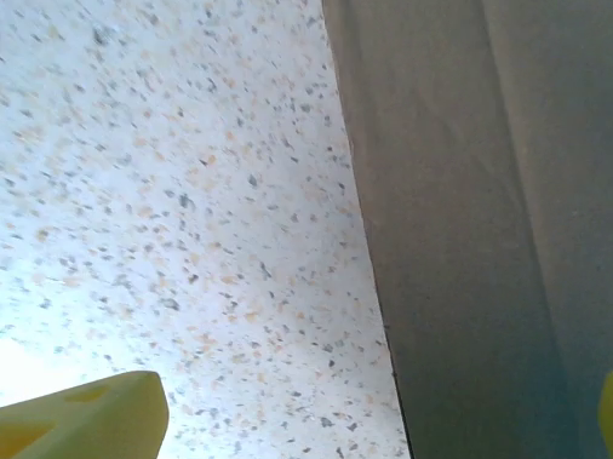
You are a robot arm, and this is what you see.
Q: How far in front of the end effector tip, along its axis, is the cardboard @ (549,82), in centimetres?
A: ~11.4 centimetres
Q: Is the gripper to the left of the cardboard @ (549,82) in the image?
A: Yes
